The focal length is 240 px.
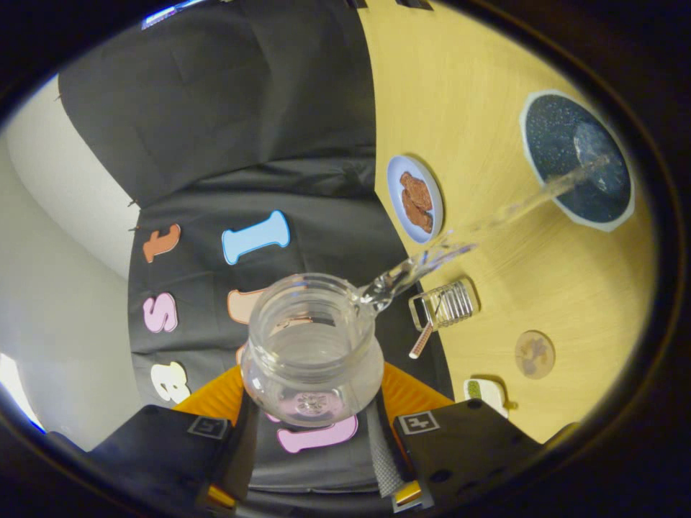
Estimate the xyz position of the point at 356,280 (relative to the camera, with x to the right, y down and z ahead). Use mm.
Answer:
(37, 79, 772)

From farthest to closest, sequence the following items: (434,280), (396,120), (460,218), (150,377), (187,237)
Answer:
1. (187,237)
2. (150,377)
3. (434,280)
4. (396,120)
5. (460,218)

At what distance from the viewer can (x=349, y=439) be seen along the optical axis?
54.3 centimetres

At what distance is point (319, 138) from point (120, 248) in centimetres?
265.0

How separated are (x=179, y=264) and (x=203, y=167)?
0.660 m

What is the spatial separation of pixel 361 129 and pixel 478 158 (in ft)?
2.912

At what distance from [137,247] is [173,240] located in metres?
0.425

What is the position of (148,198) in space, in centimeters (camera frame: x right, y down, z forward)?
(-142.2, -54.0, 123.9)

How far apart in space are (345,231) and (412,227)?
36.2 centimetres

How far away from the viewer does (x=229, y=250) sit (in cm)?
92.4

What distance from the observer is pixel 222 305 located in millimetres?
806

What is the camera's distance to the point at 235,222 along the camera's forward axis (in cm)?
99.3

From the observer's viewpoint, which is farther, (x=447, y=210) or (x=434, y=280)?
(x=434, y=280)

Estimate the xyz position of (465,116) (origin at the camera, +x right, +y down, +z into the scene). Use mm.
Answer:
(168, -217, 227)

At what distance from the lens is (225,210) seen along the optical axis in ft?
3.453

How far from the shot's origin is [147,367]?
700 mm

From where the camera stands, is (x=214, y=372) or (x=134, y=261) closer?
(x=214, y=372)

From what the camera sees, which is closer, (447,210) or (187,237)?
(447,210)

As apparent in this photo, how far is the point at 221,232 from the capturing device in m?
0.980

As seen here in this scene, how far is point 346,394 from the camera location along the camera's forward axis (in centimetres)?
9.3

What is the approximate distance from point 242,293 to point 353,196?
0.602 meters

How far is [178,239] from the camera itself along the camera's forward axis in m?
1.044

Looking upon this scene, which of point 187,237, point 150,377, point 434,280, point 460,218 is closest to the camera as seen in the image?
point 460,218
